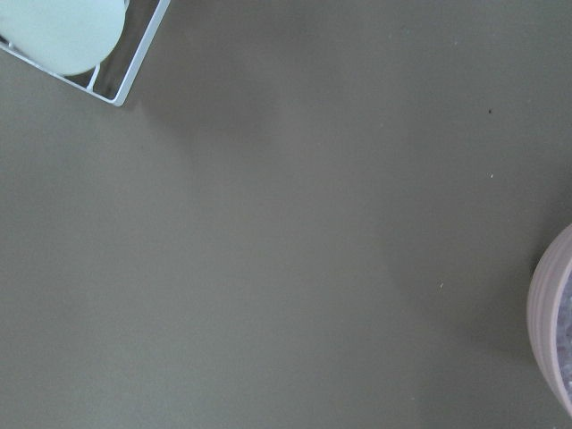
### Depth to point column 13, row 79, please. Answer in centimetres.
36.7 cm

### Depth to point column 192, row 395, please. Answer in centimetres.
36.8 cm

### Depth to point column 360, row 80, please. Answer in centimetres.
35.7 cm

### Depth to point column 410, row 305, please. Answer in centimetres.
36.0 cm

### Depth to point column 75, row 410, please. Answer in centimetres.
37.2 cm

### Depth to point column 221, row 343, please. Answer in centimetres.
36.6 cm

